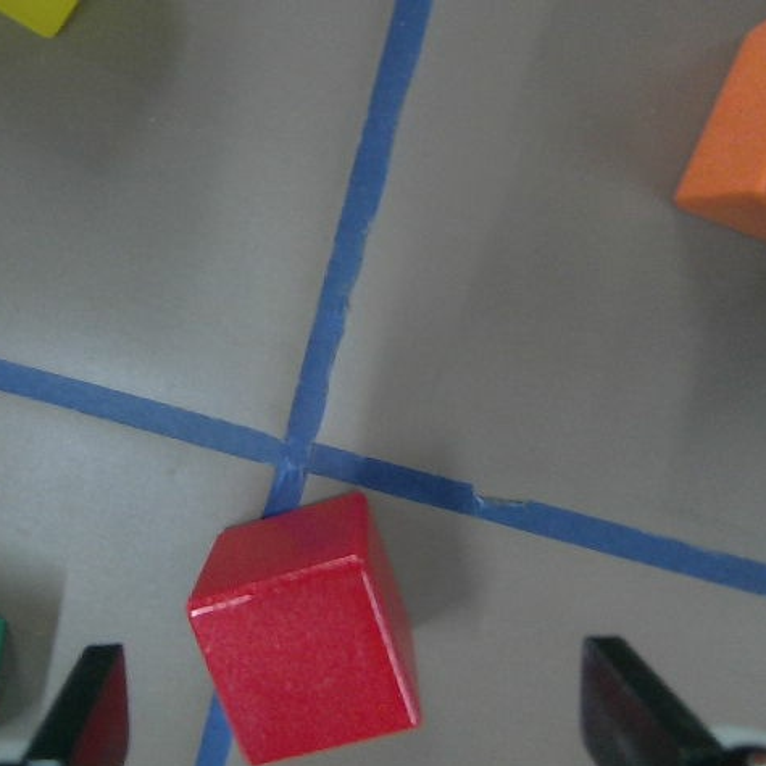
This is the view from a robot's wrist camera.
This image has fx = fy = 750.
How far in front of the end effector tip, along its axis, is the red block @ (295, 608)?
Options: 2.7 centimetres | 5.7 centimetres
2.7 centimetres

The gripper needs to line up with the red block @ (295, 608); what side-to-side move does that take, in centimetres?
left by 1.1 centimetres

